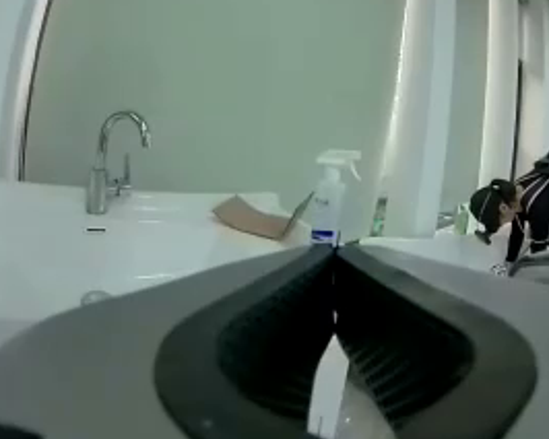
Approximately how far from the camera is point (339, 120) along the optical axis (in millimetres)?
1299

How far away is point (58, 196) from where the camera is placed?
73.8cm

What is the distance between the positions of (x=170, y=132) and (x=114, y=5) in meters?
0.445

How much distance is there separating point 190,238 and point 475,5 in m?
2.333

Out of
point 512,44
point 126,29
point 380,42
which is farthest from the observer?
point 512,44

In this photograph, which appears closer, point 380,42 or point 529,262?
point 529,262

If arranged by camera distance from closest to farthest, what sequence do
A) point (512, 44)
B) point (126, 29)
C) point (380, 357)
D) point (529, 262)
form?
point (380, 357), point (529, 262), point (126, 29), point (512, 44)

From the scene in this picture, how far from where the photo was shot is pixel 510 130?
72.54 inches

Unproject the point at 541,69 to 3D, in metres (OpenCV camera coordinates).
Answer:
(2.455, -1.181, 1.962)

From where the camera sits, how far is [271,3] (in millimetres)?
970

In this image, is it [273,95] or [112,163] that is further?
[273,95]

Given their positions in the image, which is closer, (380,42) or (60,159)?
(60,159)

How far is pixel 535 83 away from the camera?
6.674ft

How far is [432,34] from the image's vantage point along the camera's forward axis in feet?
3.935

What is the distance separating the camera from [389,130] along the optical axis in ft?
4.817

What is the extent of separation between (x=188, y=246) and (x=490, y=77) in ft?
7.663

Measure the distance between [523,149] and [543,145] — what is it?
241mm

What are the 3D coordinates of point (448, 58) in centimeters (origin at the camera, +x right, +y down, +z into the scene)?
(90.7, -78.4, 128.6)

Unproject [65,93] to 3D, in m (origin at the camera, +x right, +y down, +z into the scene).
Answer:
(-0.637, -0.315, 0.810)

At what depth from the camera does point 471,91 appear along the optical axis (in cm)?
172.7

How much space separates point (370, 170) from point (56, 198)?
127.4cm

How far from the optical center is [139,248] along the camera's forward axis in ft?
2.308

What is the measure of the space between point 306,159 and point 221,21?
0.647 meters
